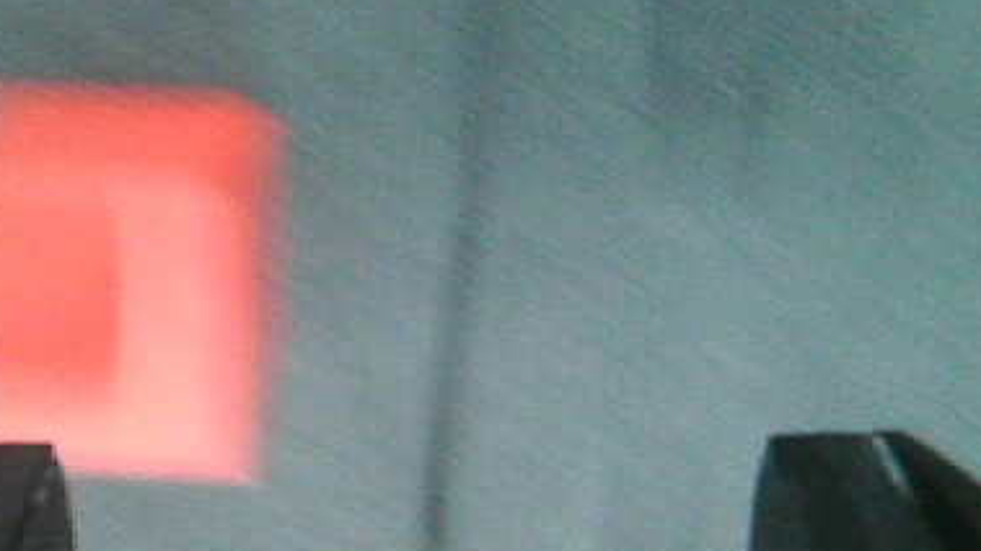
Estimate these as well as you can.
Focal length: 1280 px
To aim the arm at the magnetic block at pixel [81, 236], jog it 0.04 m to the left and 0.01 m up.
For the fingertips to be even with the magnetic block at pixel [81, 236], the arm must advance 0.04 m.
